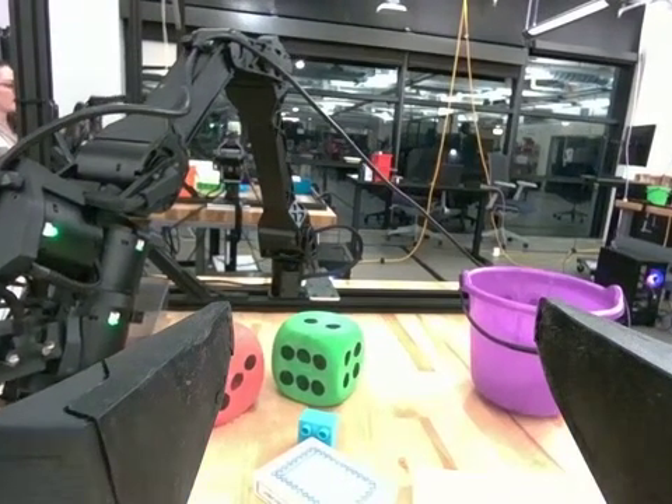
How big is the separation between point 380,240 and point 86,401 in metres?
4.622

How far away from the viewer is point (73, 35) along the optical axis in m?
3.265

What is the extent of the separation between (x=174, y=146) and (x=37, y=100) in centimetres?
37.2

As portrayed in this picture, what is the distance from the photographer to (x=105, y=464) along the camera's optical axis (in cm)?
6.1

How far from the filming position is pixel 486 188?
12.685 feet

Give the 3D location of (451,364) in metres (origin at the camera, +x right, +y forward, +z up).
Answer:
(0.151, 0.591, -0.147)

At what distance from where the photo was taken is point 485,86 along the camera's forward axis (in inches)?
183.99

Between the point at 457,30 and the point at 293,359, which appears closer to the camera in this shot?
the point at 293,359

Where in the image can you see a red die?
[238,371]

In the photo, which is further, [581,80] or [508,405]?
[581,80]

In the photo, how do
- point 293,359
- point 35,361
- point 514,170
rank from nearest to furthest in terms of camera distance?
point 35,361 → point 293,359 → point 514,170

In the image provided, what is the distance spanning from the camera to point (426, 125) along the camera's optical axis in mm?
4633

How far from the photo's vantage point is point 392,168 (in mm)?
3814

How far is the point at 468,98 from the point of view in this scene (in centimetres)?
464.8

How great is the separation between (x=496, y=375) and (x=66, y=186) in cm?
42.5

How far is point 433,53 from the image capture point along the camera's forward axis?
4.520 metres

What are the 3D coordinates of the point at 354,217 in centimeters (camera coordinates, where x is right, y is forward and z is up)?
(18.9, 448.3, 33.8)

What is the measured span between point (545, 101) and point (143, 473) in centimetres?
547.4
